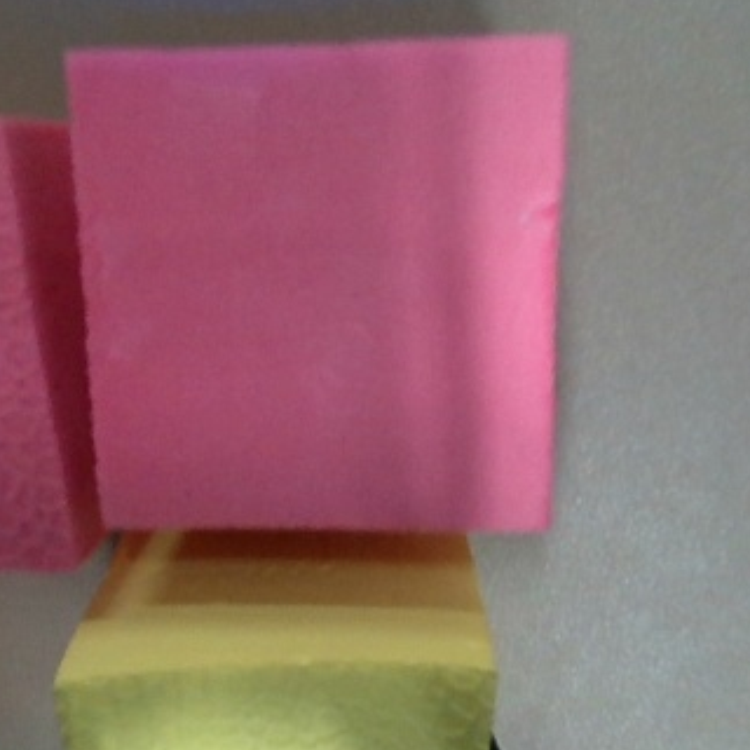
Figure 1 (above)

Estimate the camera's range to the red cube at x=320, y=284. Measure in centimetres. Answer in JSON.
{"result_cm": 10.9}
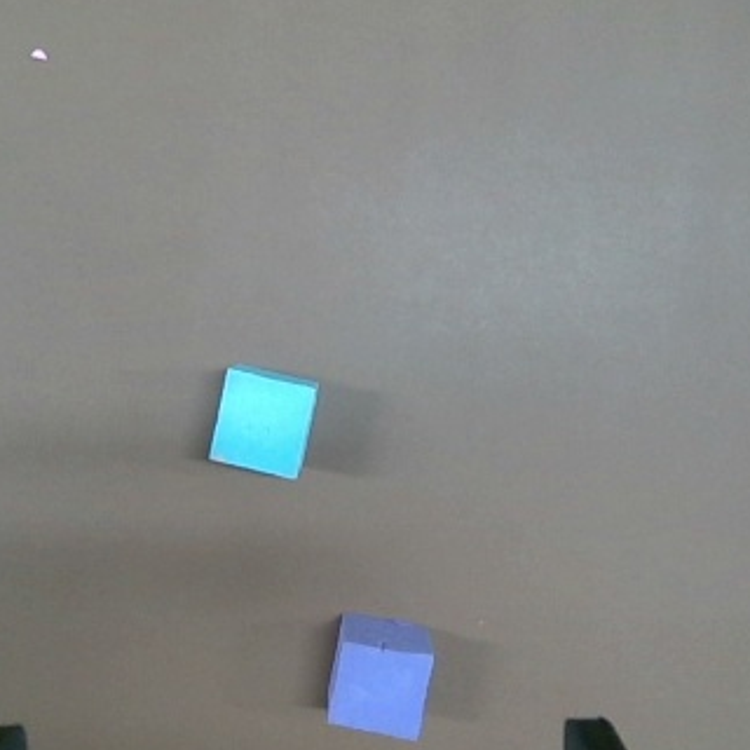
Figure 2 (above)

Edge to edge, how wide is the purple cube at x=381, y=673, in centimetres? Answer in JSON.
{"result_cm": 6.6}
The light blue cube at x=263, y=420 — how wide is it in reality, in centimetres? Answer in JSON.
{"result_cm": 6.1}
